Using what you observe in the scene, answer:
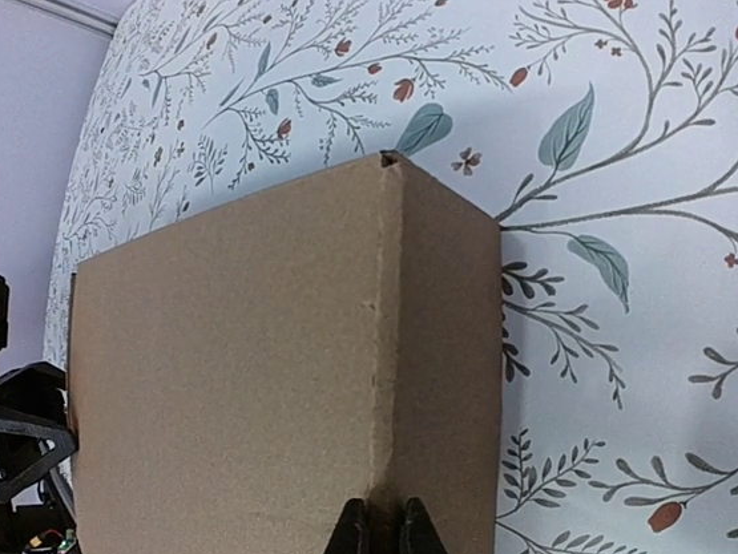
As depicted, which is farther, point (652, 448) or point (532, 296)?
point (532, 296)

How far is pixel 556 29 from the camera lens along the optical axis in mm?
140

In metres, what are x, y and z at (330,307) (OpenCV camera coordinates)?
(-0.009, 0.007, 0.105)

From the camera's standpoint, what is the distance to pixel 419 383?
0.324 feet

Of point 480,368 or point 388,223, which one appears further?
point 480,368

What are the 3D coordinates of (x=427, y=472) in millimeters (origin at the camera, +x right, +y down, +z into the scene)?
(13, 45, 98)

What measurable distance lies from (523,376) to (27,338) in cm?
76.6

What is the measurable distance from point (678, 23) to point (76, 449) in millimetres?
360

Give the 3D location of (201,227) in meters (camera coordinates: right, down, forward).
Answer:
(-0.059, -0.017, 0.151)

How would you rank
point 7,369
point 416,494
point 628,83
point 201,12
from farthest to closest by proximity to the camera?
point 7,369, point 201,12, point 628,83, point 416,494

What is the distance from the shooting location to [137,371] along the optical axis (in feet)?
0.554

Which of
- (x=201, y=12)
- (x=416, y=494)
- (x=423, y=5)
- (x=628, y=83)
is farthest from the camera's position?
(x=201, y=12)

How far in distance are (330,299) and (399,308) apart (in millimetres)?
18

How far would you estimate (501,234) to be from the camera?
146mm

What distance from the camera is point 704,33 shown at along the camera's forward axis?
0.105 m

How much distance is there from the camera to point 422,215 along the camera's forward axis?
0.350ft

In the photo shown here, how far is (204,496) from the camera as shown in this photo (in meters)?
0.129

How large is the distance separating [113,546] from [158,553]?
2.62 inches

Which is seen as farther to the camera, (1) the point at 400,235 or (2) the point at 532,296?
(2) the point at 532,296

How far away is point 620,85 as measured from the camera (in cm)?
12.3

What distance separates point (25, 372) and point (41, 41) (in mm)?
623

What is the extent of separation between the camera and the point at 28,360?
59.4cm

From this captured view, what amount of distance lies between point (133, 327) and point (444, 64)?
171mm
